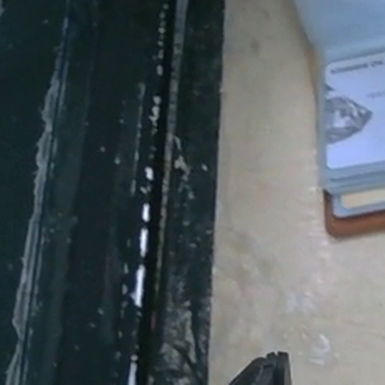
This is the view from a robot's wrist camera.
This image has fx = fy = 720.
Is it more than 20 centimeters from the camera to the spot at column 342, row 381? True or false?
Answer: True
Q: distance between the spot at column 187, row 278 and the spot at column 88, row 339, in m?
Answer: 0.056
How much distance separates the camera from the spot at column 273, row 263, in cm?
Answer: 32.6
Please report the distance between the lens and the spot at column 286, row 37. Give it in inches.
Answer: 14.4
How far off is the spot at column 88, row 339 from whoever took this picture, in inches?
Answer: 14.1
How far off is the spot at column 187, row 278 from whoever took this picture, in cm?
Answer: 34.7
